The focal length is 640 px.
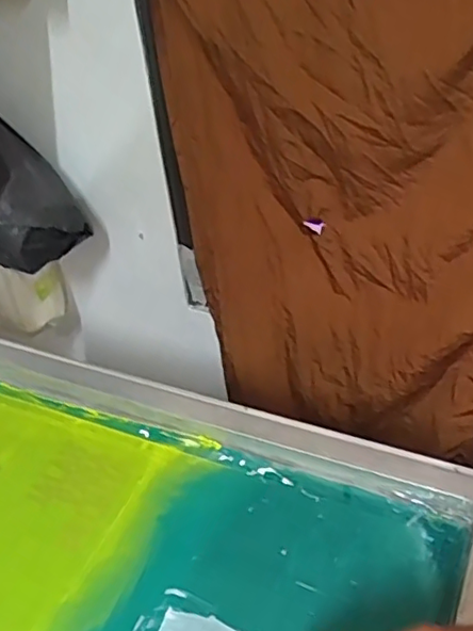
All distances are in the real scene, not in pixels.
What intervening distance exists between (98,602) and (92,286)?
567mm

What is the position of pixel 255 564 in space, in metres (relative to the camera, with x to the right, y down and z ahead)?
(0.016, 0.220, 0.551)

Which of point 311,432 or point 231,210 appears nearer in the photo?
point 311,432

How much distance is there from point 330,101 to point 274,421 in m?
0.312

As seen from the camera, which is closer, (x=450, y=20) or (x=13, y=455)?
(x=450, y=20)

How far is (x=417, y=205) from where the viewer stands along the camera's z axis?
663mm

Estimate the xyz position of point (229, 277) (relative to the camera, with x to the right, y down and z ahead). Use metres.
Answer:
(-0.009, -0.048, 0.835)

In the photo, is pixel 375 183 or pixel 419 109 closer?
pixel 419 109

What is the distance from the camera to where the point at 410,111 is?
1.949 feet

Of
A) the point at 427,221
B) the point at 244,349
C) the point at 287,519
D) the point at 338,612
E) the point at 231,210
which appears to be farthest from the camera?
the point at 244,349

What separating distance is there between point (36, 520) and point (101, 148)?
46.8cm

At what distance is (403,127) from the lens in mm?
611

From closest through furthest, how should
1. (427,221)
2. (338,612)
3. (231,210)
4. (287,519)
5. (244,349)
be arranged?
(338,612) → (287,519) → (427,221) → (231,210) → (244,349)

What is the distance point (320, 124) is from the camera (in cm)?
64.5

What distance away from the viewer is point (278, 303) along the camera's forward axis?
2.777 ft

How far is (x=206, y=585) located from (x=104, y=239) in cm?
55.1

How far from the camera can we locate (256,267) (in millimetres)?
811

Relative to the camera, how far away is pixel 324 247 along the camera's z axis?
770 millimetres

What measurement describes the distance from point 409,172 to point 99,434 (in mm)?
421

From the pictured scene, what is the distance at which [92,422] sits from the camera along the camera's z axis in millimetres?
694

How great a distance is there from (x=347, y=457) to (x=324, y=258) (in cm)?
27.3

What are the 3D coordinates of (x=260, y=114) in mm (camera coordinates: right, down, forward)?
(25, -206, 678)

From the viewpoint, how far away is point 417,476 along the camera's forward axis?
569 mm
